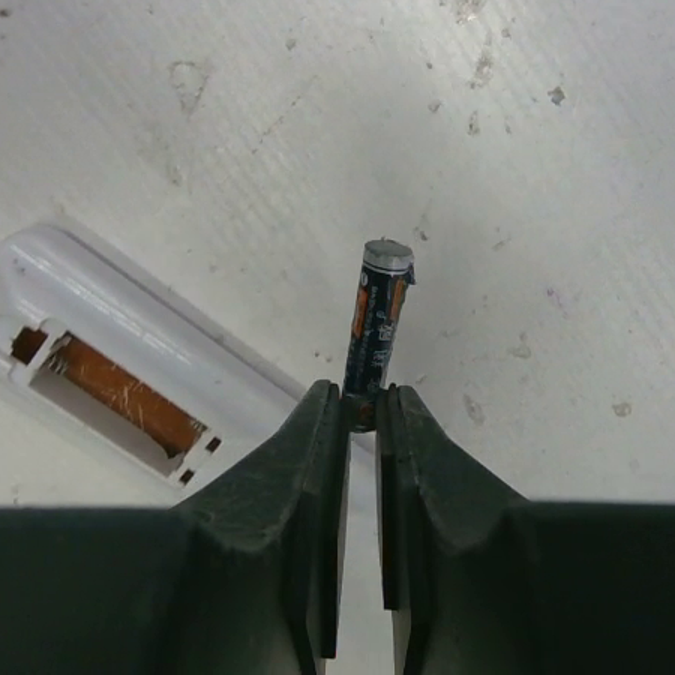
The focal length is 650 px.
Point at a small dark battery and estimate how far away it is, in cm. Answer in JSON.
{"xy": [386, 281], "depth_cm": 12.9}
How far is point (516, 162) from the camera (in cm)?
17.4
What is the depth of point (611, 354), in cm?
19.1
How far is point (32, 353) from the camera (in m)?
0.173
